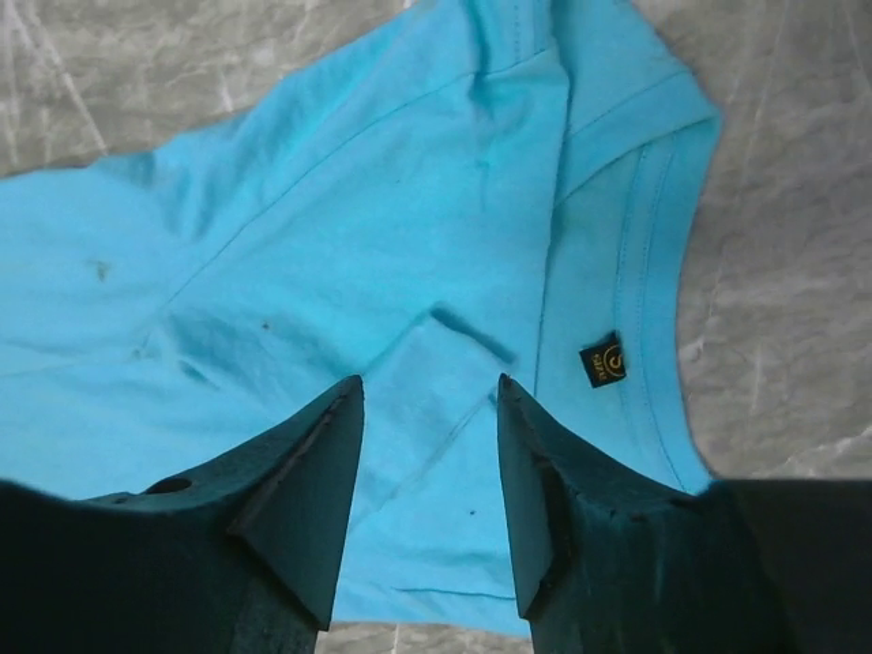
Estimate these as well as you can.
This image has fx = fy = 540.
1. check: width of the small black label at (604, 360) < 3 centimeters? (Y/N)
Y.
2. Give the 3D distance separating the cloth at (473, 183) and the small black label at (604, 360). Round it.
9 centimeters.
